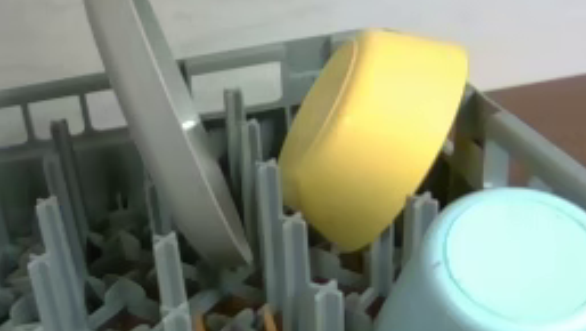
Input: Could you check which is nearer to the camera, the surface at (283, 51) or the surface at (584, 62)?
a) the surface at (584, 62)
b) the surface at (283, 51)
Output: b)
Input: How much extra depth does the surface at (541, 21) have over the surface at (117, 233)?
a) 0.209 meters
b) 0.048 meters
c) 0.439 meters
d) 0.100 meters
Output: a)
Input: If I drew a straight line from the surface at (46, 106) to the surface at (534, 172), how long would it be?
a) 0.167 meters
b) 0.302 meters
c) 0.549 meters
Output: b)
Input: Measured from the camera, is the surface at (46, 106) farther than the surface at (354, 247)?
a) No
b) Yes
Output: b)
Input: Depth reading at the surface at (534, 172)?
a) 0.620 meters
b) 0.342 meters
c) 0.189 meters
Output: b)
